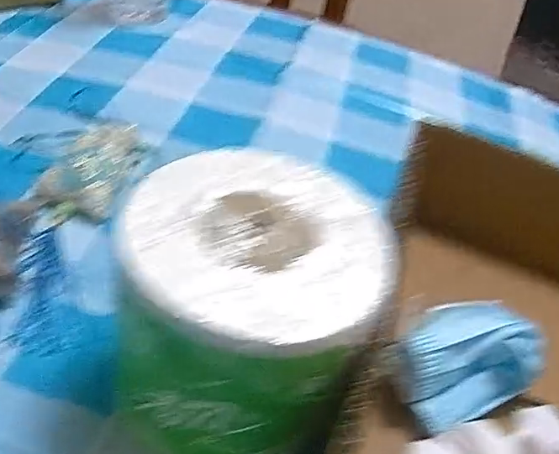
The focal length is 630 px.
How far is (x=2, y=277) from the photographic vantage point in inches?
10.91

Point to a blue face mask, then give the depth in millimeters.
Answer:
[473, 366], 271 millimeters

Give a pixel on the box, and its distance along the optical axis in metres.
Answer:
(545, 185), 0.352 metres

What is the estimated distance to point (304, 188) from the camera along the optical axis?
241 mm

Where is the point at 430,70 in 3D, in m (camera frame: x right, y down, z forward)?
(0.158, -0.163, 0.617)

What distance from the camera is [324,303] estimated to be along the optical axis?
0.650ft

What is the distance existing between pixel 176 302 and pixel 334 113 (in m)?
0.34

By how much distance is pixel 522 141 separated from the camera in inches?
21.49

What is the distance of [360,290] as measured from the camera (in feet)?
0.68

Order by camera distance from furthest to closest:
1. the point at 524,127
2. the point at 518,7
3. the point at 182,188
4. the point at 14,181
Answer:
the point at 518,7
the point at 524,127
the point at 14,181
the point at 182,188

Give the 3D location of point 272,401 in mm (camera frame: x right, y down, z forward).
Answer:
(-1, 58, 203)

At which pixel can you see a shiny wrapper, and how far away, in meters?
(91, 164), 0.354 meters

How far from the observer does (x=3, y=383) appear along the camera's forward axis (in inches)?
10.02

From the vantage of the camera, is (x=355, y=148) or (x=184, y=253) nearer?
(x=184, y=253)

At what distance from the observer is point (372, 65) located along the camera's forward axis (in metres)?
0.59

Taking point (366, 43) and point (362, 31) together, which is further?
point (362, 31)

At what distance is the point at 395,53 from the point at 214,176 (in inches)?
17.80

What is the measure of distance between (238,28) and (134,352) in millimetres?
461

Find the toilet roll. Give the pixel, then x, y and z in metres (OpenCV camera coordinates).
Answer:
(250, 315), at (-0.009, 0.027, 0.188)

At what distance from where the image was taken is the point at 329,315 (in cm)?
19.5
